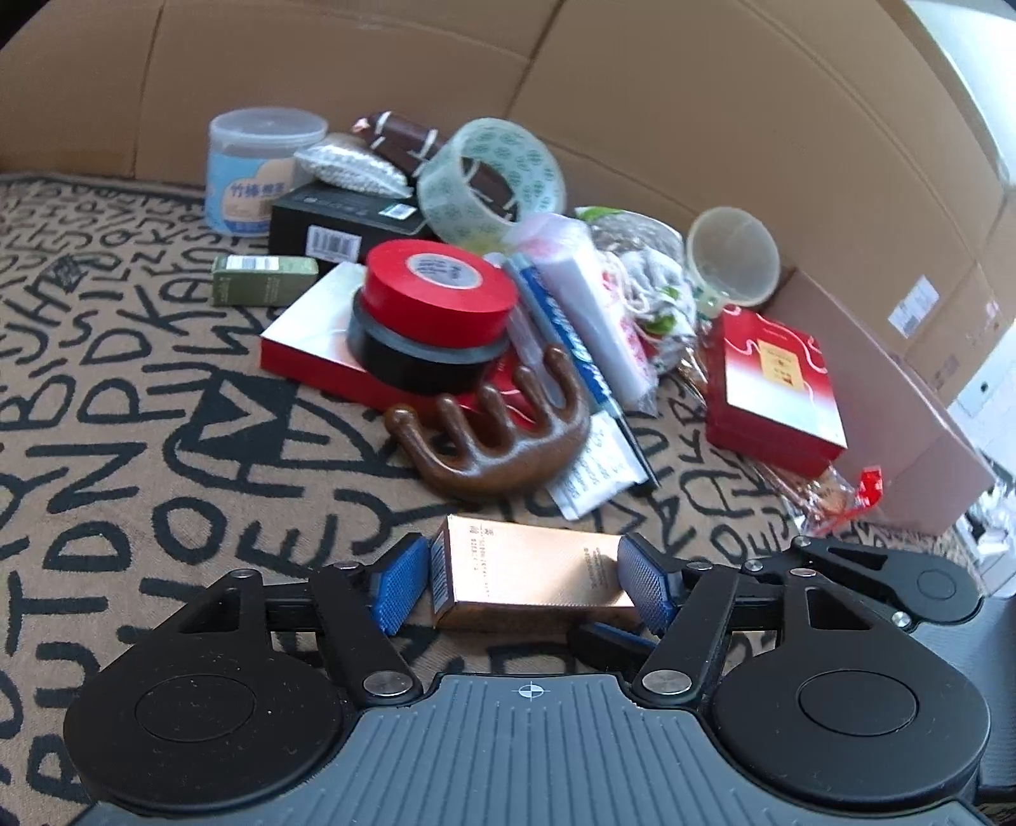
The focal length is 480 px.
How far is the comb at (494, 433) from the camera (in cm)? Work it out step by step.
Real span ≈ 4.9 cm
Edge pixels: (478, 388), (517, 493)
Apparent span = √((517 − 478)² + (493 − 388)²) = 112 px
Distance = focal length × real span / apparent span = 480 × 4.9 / 112 = 21.0 cm
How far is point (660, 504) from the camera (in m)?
0.243
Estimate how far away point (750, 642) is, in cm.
18.4
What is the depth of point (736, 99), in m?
0.322
